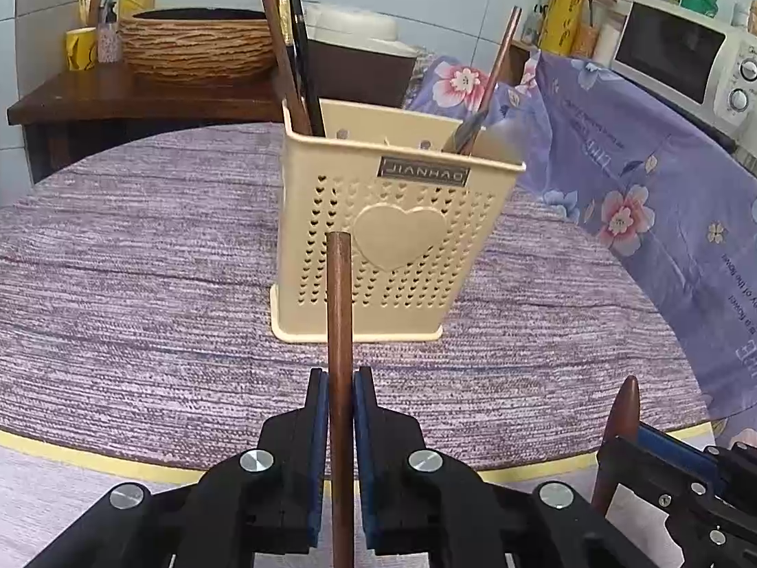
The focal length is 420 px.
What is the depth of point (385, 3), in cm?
102.1
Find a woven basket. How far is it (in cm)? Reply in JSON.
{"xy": [185, 45], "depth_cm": 64.7}
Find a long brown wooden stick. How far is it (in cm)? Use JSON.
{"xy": [338, 244], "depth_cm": 12.5}
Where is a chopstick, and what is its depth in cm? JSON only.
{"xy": [460, 141], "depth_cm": 23.1}
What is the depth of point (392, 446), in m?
0.09
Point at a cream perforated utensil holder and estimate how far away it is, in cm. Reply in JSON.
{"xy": [417, 210], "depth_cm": 23.5}
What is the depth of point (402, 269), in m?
0.27
